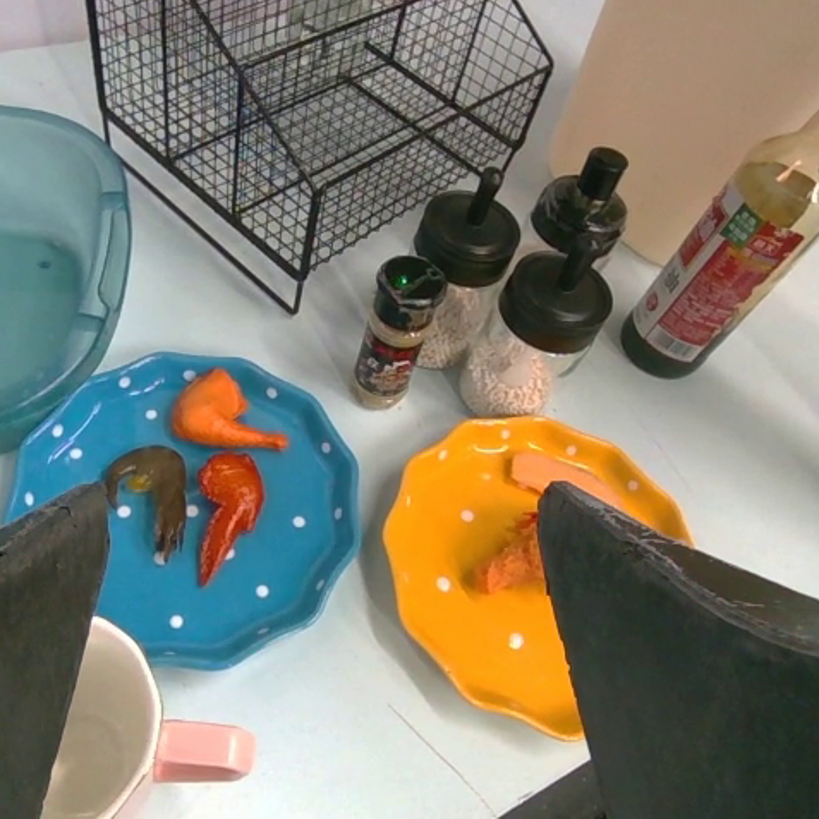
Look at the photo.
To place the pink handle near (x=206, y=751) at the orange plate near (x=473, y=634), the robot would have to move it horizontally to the right in the image.
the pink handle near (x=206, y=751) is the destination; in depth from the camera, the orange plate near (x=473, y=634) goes closer
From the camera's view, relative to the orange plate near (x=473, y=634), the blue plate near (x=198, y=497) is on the left.
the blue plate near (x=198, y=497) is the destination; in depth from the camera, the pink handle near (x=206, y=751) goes farther
